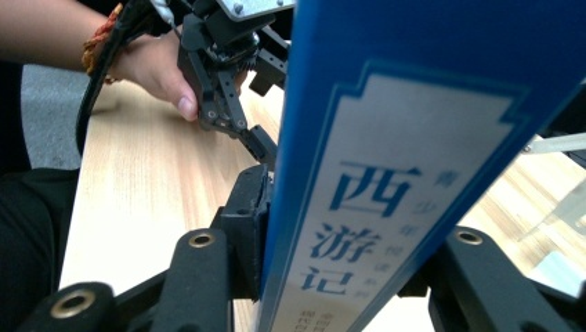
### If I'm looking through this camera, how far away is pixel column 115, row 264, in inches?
8

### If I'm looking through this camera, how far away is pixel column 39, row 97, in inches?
50

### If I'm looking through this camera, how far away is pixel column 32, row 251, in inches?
10

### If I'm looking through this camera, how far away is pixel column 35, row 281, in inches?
10

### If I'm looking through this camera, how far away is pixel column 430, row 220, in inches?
2

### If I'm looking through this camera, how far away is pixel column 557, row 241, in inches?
12

